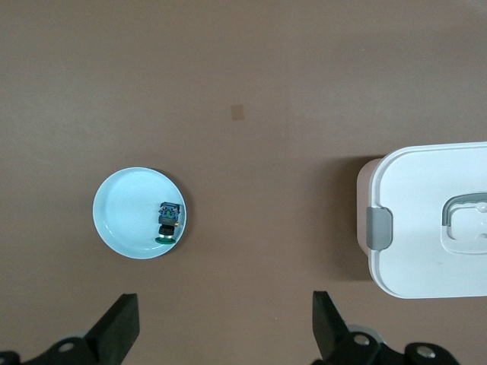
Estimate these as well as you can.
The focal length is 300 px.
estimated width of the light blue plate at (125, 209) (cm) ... 19
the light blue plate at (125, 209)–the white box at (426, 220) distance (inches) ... 21
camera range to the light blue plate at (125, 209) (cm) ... 59
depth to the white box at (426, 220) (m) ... 0.43
